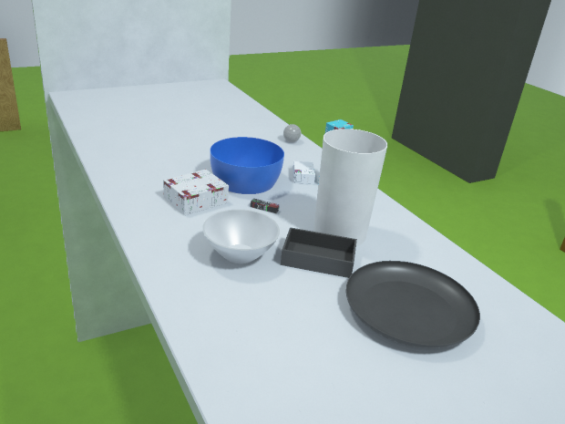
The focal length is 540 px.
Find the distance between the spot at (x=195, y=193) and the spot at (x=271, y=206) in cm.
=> 14.1
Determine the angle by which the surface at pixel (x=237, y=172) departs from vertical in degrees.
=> 4
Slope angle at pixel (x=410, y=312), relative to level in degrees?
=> 0
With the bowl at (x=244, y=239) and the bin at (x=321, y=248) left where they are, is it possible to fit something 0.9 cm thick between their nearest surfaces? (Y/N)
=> Y.
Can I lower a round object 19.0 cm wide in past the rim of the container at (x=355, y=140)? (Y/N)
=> N.
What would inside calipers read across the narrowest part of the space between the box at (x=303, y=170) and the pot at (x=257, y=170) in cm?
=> 3.0
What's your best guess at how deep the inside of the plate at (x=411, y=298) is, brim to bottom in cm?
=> 1.9
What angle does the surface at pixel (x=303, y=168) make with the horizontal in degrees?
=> 0
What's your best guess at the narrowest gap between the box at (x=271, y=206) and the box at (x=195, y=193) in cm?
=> 4.4
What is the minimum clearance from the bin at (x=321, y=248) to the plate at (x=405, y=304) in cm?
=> 0.8
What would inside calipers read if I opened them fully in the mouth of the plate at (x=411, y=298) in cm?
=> 18.3
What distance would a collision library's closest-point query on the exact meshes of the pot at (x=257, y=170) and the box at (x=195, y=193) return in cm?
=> 1.2
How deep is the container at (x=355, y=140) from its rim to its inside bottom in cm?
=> 16.8
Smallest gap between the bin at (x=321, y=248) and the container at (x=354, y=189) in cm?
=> 1.1
